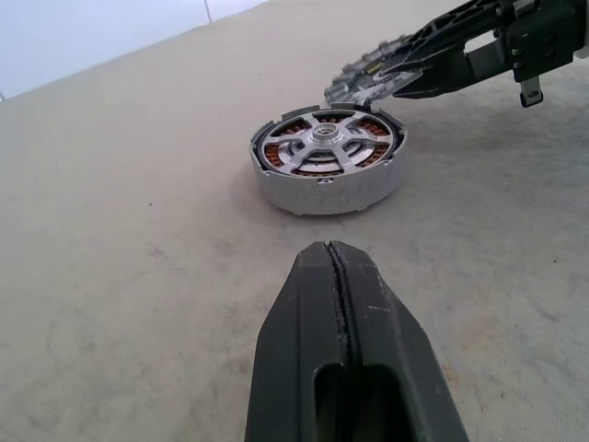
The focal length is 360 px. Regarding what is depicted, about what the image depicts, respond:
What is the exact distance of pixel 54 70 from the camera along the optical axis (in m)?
0.525

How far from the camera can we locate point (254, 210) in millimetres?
208

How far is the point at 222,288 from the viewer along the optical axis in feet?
0.552

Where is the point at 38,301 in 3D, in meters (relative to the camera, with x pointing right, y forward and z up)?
(-0.128, 0.181, -0.039)

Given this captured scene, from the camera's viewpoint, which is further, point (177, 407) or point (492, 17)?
point (492, 17)

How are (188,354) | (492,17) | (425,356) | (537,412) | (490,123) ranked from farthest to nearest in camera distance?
(490,123), (492,17), (188,354), (537,412), (425,356)

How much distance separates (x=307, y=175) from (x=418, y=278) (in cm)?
7.8

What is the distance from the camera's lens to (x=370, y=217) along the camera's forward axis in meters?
0.190

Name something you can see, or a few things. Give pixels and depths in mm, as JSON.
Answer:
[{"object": "spoked rotor", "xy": [327, 144], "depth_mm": 209}]

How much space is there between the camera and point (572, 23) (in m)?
0.176

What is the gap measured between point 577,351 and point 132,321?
0.176 metres

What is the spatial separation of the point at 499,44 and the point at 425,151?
0.069 metres

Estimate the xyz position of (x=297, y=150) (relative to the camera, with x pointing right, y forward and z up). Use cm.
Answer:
(0.4, 21.2, 4.4)

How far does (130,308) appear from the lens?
16.8 cm

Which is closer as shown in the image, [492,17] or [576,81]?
[492,17]

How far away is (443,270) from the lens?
15.9 cm

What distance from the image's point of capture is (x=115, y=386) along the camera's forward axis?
0.454ft

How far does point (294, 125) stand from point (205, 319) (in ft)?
0.444
